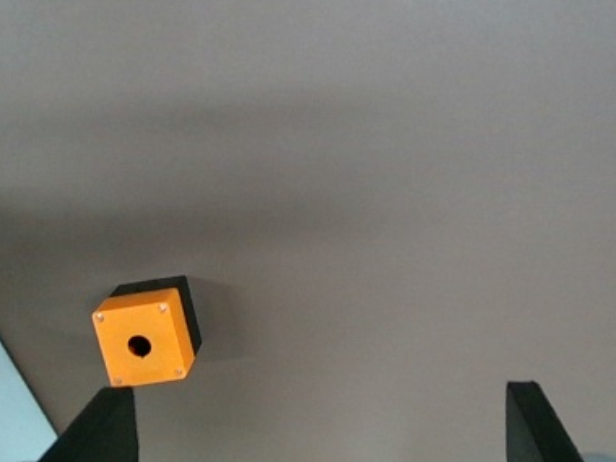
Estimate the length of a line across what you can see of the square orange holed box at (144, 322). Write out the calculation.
True size ≈ 9.7 cm
Edges: (135, 283), (159, 381)
Size in pixels = √((159 − 135)² + (381 − 283)²) = 101 px
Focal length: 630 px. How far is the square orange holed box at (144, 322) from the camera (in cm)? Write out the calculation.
Depth = focal length × true size / size in pixels = 630 × 9.7 / 101 = 60.5 cm
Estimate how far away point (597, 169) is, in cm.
60.0
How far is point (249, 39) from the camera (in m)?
0.571
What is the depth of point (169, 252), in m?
0.619
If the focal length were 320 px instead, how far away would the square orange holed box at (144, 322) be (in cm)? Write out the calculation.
Depth = focal length × true size / size in pixels = 320 × 9.7 / 101 = 30.7 cm
